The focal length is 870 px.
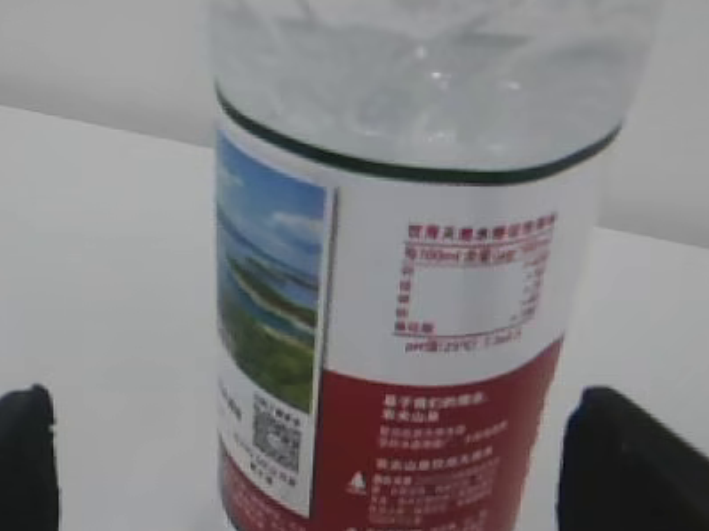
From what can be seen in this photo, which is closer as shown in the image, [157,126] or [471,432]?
[471,432]

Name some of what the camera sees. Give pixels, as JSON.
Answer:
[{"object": "capless Nongfu Spring water bottle", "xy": [407, 308]}]

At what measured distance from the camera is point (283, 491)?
0.15 meters

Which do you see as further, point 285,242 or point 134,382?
point 134,382

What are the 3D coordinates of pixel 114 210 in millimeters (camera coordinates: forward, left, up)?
(310, 86, 20)

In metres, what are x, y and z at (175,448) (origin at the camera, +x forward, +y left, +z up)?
(0.224, 0.046, -0.047)

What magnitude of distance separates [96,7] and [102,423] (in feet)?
0.62

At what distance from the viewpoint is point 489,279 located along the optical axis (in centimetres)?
11.8

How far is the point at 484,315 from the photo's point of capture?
0.12 m

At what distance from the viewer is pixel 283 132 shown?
10.7 cm

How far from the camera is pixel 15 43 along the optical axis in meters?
0.37

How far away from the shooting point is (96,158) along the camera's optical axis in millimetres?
339

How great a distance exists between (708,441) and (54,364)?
179 millimetres

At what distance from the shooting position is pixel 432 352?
0.12 meters

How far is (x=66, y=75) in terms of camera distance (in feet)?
1.21

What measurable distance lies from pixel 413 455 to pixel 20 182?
0.24 metres

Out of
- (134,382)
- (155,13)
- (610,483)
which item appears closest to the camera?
(610,483)
